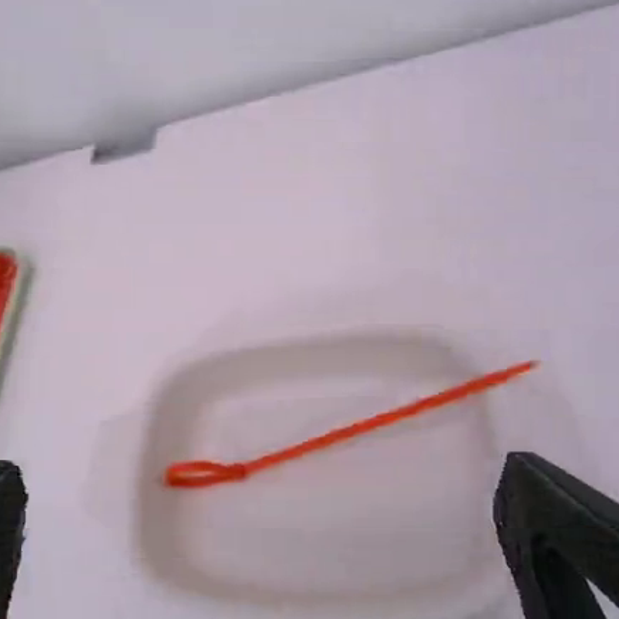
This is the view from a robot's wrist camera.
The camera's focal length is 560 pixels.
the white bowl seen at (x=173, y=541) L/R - Left.
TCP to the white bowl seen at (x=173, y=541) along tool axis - 13.6 cm.
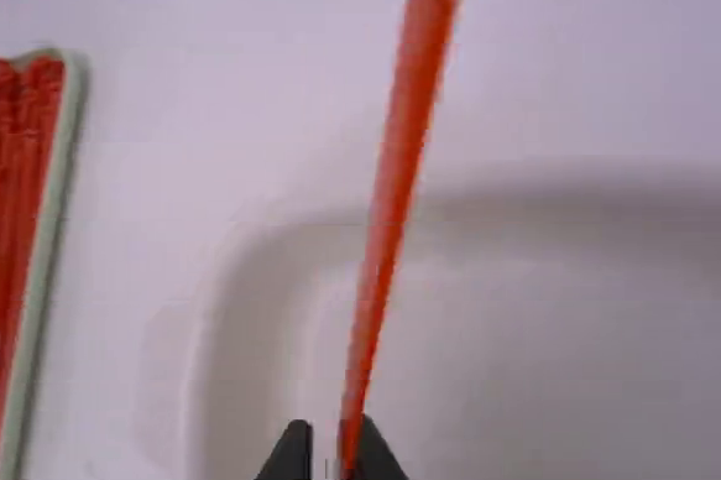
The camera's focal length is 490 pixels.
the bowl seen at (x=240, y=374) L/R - Left.
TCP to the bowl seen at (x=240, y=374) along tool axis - 8.1 cm.
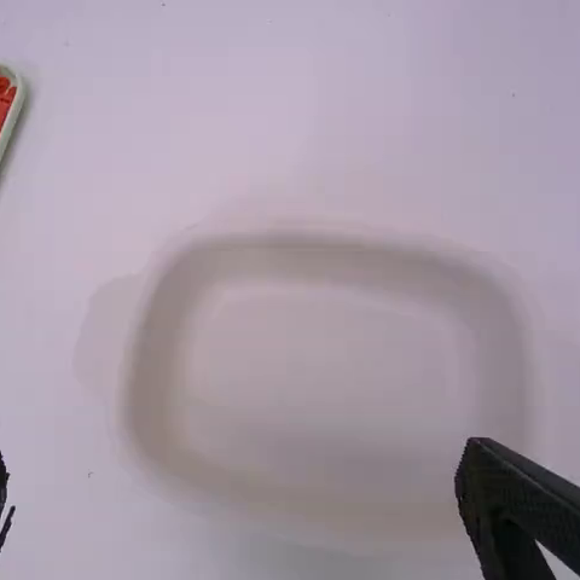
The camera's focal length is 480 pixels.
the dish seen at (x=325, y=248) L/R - Right.
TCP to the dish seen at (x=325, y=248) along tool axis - 16.7 cm.
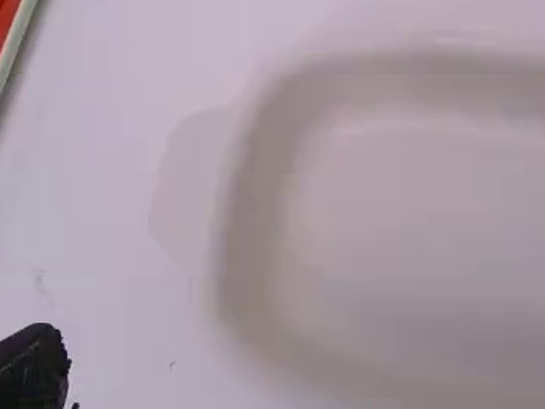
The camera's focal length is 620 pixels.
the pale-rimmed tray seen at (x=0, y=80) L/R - Left.
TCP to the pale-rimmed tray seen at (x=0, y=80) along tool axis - 21.8 cm.
